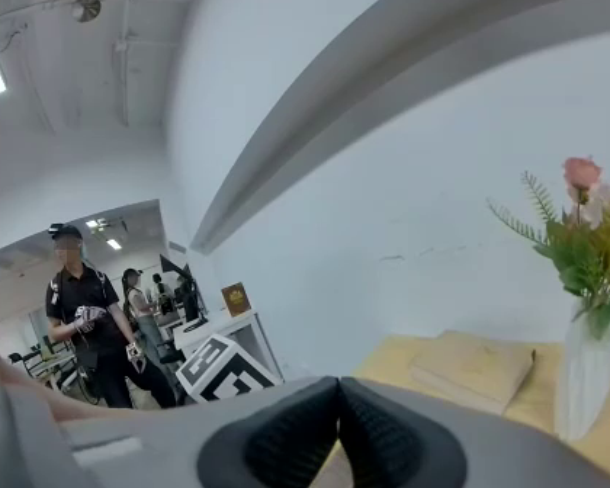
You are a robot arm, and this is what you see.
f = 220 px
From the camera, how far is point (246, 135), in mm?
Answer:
About 762 millimeters.
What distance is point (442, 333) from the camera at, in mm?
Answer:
About 455 millimeters.
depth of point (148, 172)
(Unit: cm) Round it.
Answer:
About 245 centimeters.
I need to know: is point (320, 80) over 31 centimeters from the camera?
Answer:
Yep.
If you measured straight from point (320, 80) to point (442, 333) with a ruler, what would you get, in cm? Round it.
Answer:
About 74 centimeters.
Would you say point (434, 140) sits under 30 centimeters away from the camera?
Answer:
Nope.
